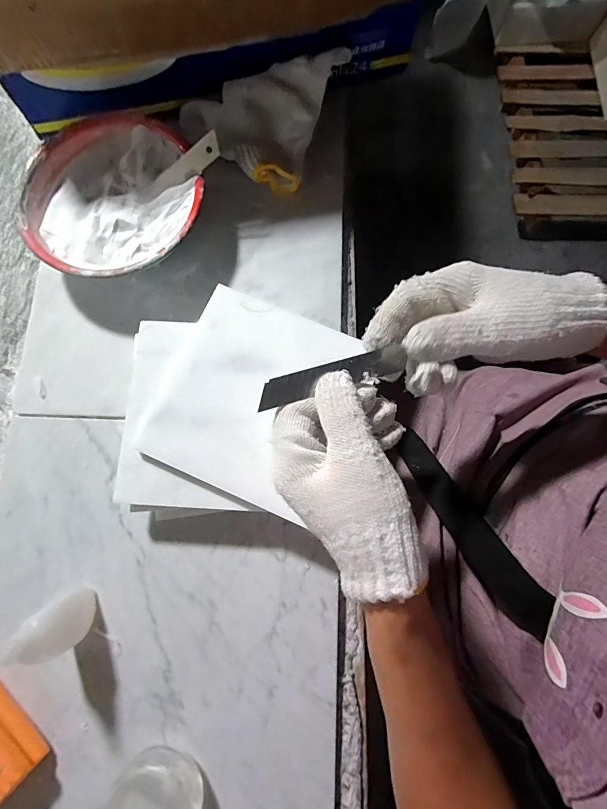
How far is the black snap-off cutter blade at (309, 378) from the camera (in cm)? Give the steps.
Edges: (260, 398), (406, 356)
Physical span ≈ 9.5 cm
Span in pixels = √((406 - 260)² + (398 - 356)²) = 152 px
Focal length ≈ 380 px
Distance = focal length × physical span / span in pixels = 380 × 9.5 / 152 = 23.8 cm
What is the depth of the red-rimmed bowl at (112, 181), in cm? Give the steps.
Edges: (20, 196), (203, 196)
Physical span ≈ 17.7 cm
Span in pixels = 203 - 20 = 183 px
Distance = focal length × physical span / span in pixels = 380 × 17.7 / 183 = 36.8 cm
